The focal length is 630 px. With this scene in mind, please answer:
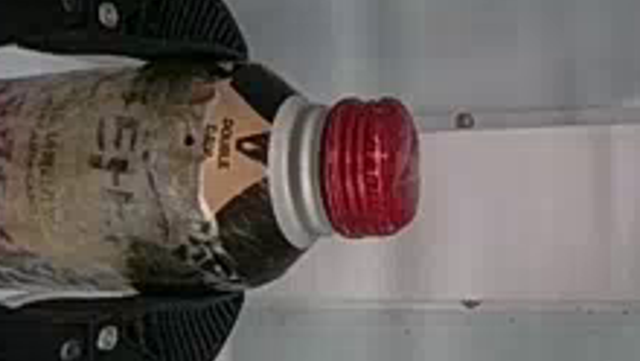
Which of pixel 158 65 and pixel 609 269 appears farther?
pixel 609 269

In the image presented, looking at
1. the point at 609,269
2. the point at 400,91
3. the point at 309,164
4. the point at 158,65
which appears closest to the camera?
the point at 309,164

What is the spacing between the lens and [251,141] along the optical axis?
0.141m

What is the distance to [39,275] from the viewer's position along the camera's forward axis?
0.536ft

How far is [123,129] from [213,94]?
21 mm

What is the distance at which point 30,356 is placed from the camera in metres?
0.117

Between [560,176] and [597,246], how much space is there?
37mm

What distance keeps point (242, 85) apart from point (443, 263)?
0.610ft

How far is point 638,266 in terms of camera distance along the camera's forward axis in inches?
10.61

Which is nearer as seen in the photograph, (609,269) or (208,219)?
(208,219)

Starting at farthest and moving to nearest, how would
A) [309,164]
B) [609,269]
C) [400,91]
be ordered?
[400,91] > [609,269] > [309,164]

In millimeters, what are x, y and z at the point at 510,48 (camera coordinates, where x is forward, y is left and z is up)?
(299, -94, 65)

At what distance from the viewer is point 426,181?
0.306 m

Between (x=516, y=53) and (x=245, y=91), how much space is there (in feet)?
0.633

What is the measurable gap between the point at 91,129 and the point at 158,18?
29 mm

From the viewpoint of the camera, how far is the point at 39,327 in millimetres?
119

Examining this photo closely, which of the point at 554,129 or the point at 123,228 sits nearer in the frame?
the point at 123,228

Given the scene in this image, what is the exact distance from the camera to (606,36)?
0.919 feet

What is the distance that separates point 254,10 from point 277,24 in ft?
0.051

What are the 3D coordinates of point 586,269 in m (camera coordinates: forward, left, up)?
(0.279, -0.124, -0.042)

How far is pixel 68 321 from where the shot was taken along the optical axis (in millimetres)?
124

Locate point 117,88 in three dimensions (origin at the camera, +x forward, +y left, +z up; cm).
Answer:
(15.7, 4.5, 2.1)

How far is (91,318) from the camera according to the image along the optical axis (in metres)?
0.129
